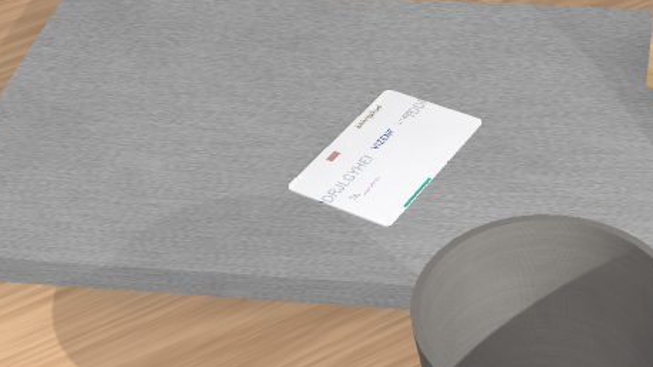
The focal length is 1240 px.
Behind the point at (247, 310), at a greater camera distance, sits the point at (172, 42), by 136 mm.
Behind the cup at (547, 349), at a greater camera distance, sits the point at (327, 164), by 134 mm.
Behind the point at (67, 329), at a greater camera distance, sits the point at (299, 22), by 141 mm.
